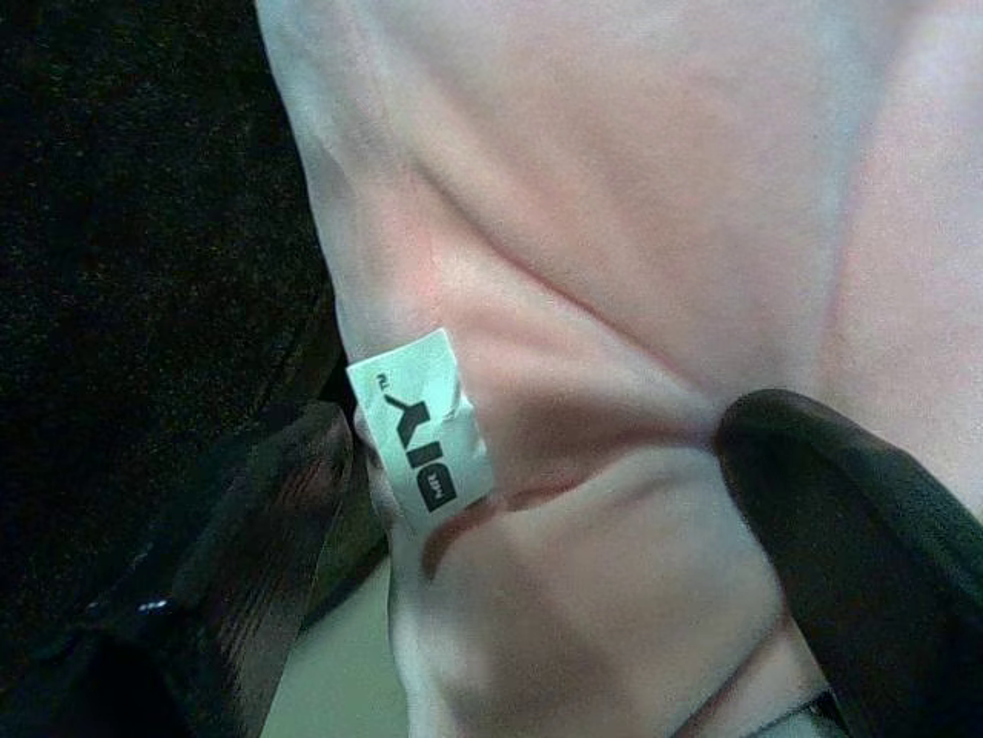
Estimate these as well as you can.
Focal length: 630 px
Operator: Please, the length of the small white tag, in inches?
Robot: 1.1 in
